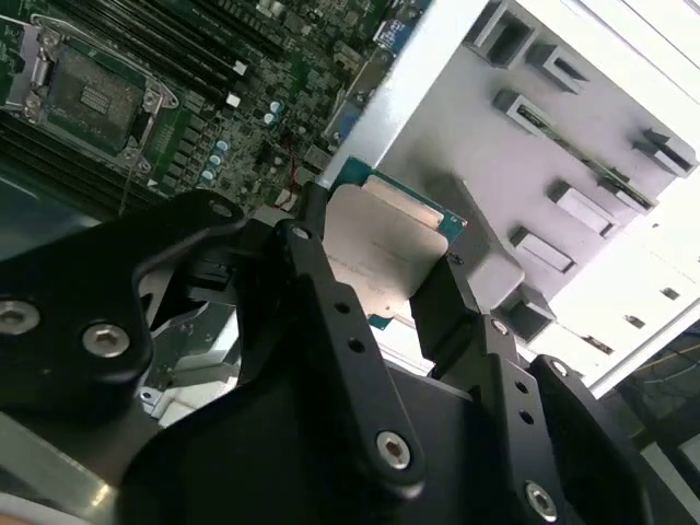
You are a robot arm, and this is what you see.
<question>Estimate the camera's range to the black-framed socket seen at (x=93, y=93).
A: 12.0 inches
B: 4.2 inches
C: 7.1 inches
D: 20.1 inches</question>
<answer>A</answer>
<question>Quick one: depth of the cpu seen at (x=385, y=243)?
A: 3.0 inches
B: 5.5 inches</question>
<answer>B</answer>
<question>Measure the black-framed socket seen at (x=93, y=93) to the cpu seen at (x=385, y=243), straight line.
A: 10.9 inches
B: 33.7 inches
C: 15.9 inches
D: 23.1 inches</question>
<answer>A</answer>
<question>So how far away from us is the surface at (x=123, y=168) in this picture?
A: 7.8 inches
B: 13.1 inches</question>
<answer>B</answer>
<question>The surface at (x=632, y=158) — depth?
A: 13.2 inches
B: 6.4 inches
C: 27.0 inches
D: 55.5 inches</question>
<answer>A</answer>
